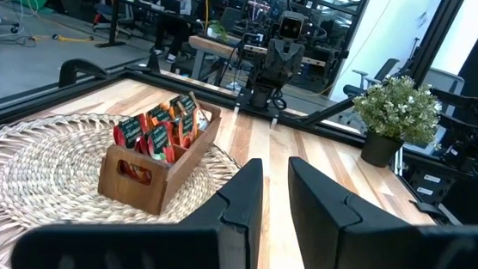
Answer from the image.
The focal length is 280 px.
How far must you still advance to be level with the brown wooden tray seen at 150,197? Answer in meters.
0.180
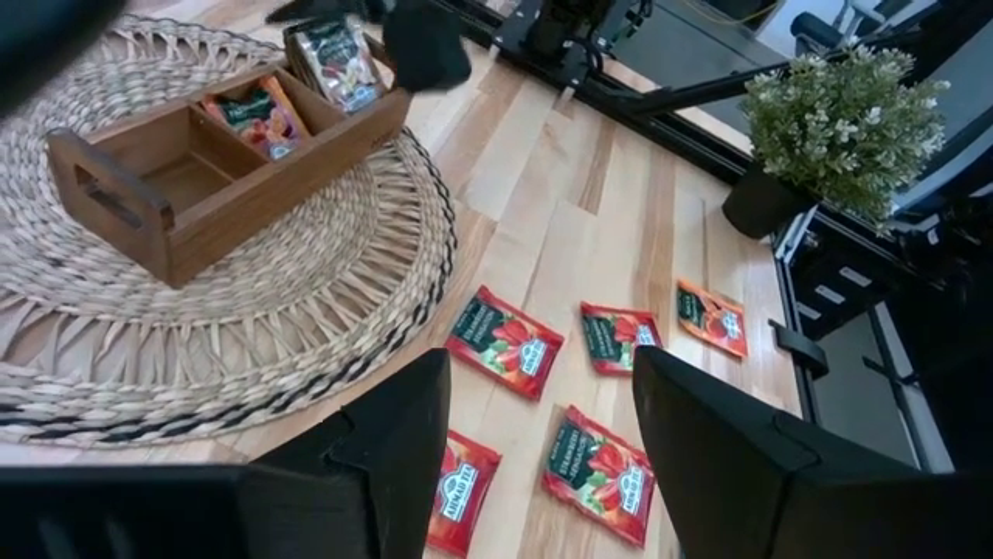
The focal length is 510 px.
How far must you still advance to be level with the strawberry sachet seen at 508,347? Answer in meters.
0.227
